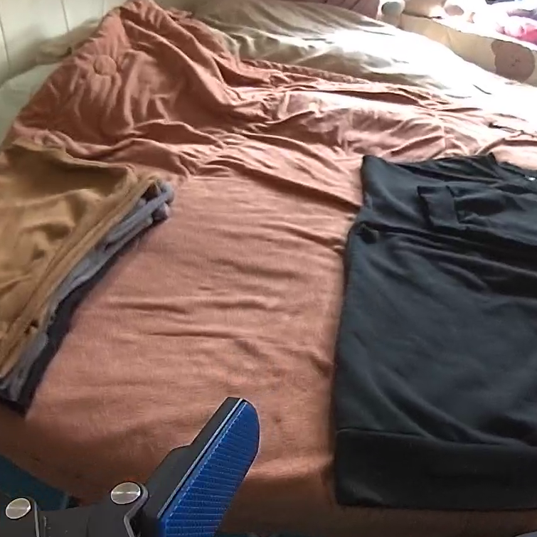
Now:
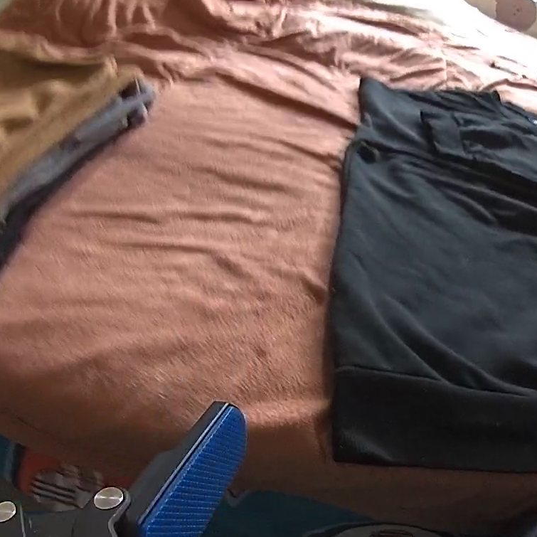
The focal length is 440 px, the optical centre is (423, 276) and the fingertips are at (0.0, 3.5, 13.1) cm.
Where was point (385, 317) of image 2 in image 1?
[380, 387]
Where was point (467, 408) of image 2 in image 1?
[449, 459]
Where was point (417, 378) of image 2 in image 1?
[406, 435]
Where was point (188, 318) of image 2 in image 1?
[217, 393]
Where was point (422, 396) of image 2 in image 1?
[408, 450]
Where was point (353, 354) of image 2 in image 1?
[351, 419]
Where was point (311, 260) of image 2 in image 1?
[318, 339]
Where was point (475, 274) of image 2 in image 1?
[464, 340]
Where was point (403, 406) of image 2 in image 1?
[393, 459]
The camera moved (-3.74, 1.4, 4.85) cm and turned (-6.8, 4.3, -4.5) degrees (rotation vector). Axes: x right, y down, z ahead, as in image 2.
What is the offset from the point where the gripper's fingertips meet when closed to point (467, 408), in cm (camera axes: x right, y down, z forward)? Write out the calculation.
Same point in image 1: (449, 459)
Lens distortion: large, but it mostly cancels out here
Without the rotation = (449, 459) rotated by (6.8, -4.3, 4.5) degrees = (404, 400)
Shift in x = 404 - 467 = -63 px
Pixels from centre = 404 - 423 = -19 px
Depth = (focal length * move right - pixels from centre * move ahead) / shift = (440 * (-3.74) - (-19) * 4.85) / (-63) = (-1645.6 - (-92.15)) / (-63) = -1553.45 / (-63) = 24.7 cm
Right of the camera ~ 2.6 cm
Down from the camera ~ 7.7 cm
Offset = (right, down, depth) - fingertips = (2.6, 7.7, 24.7) - (0.0, 3.5, 13.1) = (2.6, 4.2, 11.6) cm
Between the fingers? no
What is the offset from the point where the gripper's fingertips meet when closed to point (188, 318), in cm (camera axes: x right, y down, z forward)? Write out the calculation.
Same point in image 1: (217, 393)
Lens distortion: too large to triangulate
Depth ~ 23.4 cm
Right of the camera ~ -13.9 cm
Down from the camera ~ 2.5 cm
Offset = (right, down, depth) - fingertips = (-13.9, 2.5, 23.4) - (0.0, 3.5, 13.1) = (-13.9, -1.0, 10.3) cm
Between the fingers? no
